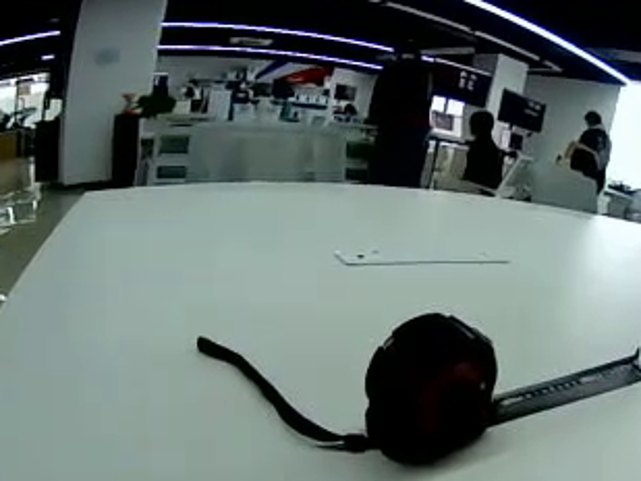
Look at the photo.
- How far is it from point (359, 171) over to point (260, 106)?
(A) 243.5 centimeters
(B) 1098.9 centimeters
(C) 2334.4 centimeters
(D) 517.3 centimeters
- (A)
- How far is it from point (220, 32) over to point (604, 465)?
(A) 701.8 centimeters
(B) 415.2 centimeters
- (A)
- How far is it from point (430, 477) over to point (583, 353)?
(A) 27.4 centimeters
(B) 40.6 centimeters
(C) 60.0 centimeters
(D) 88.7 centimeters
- (A)
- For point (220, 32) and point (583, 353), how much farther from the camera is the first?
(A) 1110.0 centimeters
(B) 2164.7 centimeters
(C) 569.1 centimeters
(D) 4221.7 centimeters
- (C)
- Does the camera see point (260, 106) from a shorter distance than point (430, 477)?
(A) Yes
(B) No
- (B)
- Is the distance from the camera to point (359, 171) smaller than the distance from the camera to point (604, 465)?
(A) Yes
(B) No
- (B)
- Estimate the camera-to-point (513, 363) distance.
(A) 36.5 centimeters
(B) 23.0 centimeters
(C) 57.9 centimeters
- (A)
